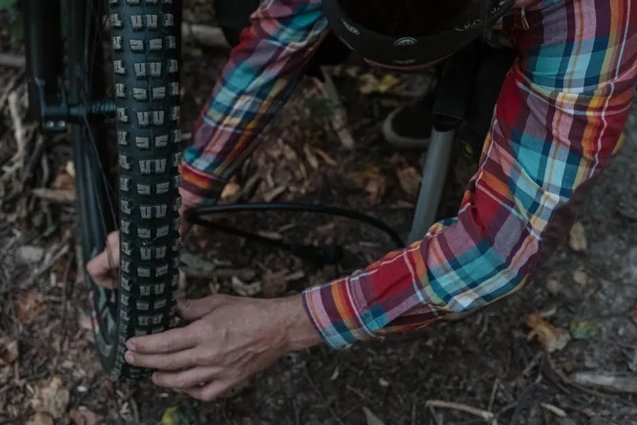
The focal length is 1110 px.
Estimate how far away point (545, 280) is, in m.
1.549
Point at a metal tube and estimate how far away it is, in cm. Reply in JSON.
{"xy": [432, 182], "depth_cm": 138.4}
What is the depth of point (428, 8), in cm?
100.0
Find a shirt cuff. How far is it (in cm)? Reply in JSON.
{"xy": [335, 314], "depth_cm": 117.4}
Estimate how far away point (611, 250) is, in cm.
159.8
